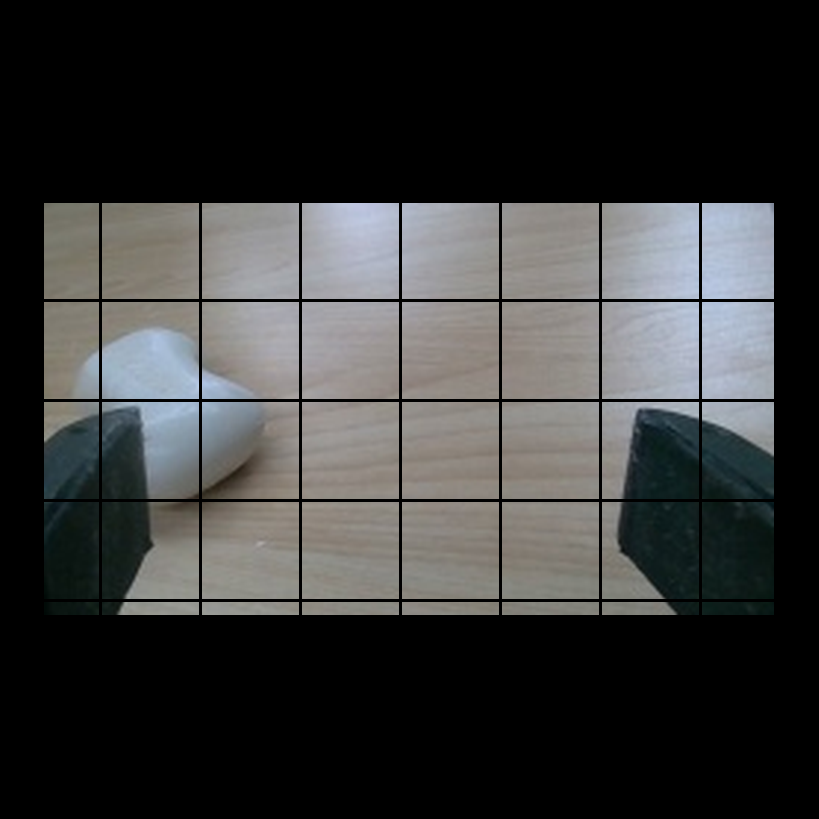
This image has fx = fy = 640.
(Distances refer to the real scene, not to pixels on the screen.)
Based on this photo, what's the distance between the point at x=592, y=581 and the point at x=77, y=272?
16.3 in
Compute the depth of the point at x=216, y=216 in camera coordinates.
17.6 in
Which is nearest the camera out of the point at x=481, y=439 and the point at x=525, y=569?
the point at x=525, y=569
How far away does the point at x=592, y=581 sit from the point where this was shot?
6.0 in
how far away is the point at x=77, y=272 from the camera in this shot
16.8 in
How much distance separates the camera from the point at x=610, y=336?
8.8 in
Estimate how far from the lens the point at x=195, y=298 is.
13.2 in
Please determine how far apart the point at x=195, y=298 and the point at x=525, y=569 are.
9.8 in
